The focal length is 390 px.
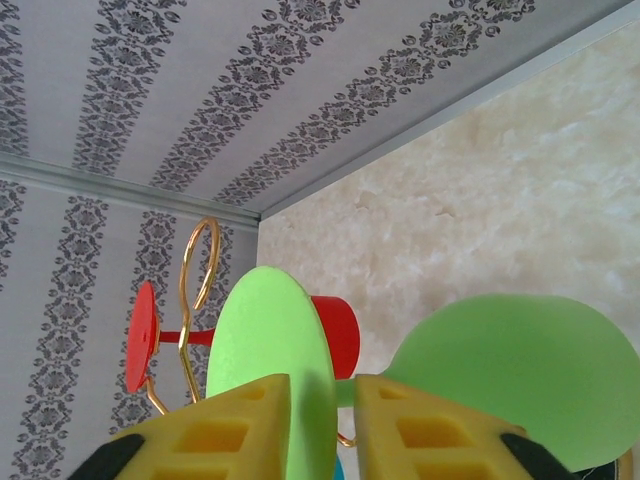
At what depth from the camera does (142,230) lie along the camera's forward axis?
814 mm

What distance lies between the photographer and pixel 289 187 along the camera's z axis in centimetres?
78.6

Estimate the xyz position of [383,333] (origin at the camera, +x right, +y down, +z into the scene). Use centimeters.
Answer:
(8.1, 11.5, 50.7)

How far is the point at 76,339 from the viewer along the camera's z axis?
28.01 inches

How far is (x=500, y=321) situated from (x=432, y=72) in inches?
15.19

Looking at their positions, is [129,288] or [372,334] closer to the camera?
[372,334]

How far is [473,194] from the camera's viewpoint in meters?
0.427

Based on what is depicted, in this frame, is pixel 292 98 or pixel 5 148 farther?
pixel 5 148

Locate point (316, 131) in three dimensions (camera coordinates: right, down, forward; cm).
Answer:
(-0.6, -16.8, 58.8)

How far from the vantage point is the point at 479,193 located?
422 millimetres

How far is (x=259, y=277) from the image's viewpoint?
0.115m

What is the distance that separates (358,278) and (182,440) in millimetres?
511

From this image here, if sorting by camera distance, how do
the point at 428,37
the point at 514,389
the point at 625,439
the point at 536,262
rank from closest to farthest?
1. the point at 514,389
2. the point at 625,439
3. the point at 536,262
4. the point at 428,37

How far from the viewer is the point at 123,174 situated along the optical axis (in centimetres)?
75.8

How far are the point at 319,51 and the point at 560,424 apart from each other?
1.346 feet

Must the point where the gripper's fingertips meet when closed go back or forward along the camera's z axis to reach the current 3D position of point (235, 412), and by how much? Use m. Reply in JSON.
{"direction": "back", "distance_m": 0.022}

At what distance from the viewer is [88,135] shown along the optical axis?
2.027 ft

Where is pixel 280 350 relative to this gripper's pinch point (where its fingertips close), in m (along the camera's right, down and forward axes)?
(-0.011, -0.008, 0.007)

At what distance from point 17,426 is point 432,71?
827 mm

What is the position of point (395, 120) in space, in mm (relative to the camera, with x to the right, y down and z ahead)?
(105, -173, 548)

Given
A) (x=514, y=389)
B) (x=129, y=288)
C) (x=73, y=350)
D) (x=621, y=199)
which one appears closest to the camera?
(x=514, y=389)

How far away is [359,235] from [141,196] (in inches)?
19.37

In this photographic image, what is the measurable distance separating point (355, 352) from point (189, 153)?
0.489 m

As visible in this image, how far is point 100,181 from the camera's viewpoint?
76.5 centimetres

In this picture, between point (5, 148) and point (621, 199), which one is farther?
point (5, 148)

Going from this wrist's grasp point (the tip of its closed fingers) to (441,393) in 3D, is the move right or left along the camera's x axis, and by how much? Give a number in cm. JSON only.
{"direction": "right", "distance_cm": 4.1}

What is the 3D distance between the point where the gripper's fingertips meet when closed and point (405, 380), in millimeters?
55
